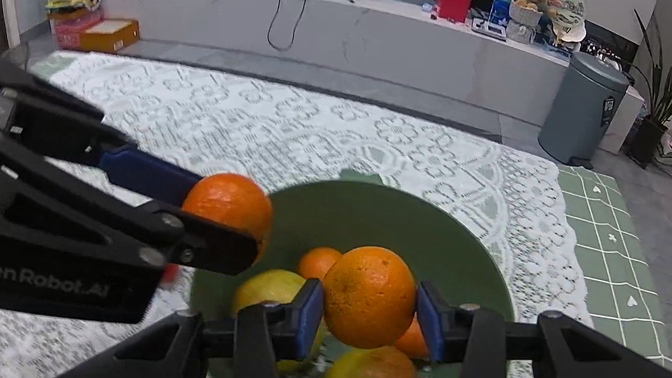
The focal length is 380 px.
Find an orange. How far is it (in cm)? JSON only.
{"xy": [369, 305], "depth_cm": 13.7}
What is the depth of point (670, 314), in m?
0.86
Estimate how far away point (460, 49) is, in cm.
141.2
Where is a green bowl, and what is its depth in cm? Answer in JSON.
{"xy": [344, 215], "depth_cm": 29.2}
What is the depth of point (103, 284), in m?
0.07
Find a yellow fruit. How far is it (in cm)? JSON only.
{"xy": [383, 364], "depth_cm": 20.9}
